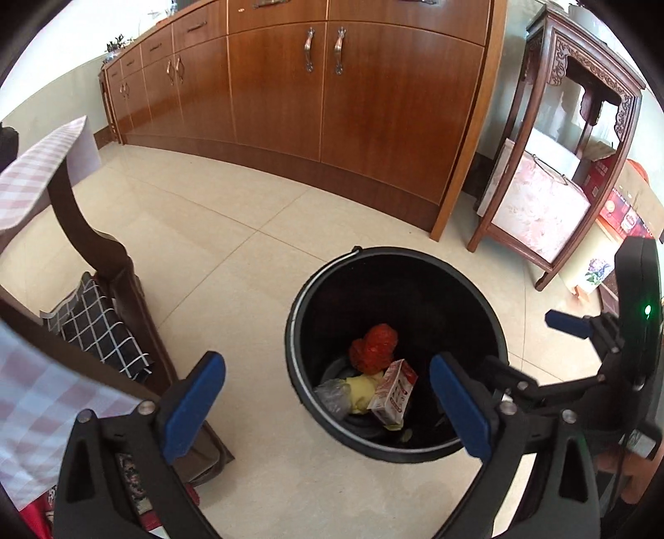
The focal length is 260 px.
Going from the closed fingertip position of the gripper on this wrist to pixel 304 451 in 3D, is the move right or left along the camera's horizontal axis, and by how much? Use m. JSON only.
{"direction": "left", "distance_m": 0.034}

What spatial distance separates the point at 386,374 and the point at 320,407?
0.219m

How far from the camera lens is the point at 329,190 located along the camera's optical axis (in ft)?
2.631

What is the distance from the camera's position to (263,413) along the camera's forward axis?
1.319 feet

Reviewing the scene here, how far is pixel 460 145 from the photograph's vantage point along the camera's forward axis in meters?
0.470

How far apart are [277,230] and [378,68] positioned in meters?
0.512

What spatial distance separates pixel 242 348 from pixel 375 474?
13.77 inches

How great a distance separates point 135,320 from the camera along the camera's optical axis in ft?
1.301

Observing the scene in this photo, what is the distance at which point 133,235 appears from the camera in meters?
0.678

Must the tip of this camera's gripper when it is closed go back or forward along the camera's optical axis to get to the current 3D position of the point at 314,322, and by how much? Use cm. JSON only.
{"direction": "forward", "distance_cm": 17.0}

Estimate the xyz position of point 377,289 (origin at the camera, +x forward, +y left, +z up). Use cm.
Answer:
(35.5, -7.5, -1.0)

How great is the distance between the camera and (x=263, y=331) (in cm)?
50.2

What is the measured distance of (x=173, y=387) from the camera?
7.4 cm

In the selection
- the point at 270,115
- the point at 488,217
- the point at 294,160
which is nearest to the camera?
the point at 488,217

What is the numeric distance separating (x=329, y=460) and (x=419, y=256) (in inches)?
14.06

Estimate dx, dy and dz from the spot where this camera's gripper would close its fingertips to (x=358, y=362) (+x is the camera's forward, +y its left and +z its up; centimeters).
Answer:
(28.6, -5.8, -10.1)

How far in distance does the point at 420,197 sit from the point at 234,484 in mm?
787

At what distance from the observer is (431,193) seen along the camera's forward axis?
610mm

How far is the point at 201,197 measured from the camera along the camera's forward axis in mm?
791

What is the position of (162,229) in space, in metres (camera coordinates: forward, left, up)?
(0.691, 0.528, 0.172)

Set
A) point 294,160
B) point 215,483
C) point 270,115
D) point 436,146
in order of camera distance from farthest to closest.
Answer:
point 294,160 > point 270,115 > point 436,146 > point 215,483

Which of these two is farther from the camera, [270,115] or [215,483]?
[270,115]

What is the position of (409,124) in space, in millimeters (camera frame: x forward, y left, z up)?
(502, -206, 382)

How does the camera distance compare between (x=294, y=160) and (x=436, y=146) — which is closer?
(x=436, y=146)

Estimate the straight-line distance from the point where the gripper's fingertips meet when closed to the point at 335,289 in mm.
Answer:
185

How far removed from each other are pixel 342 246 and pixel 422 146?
1.101 ft

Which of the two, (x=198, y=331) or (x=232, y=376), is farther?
(x=198, y=331)
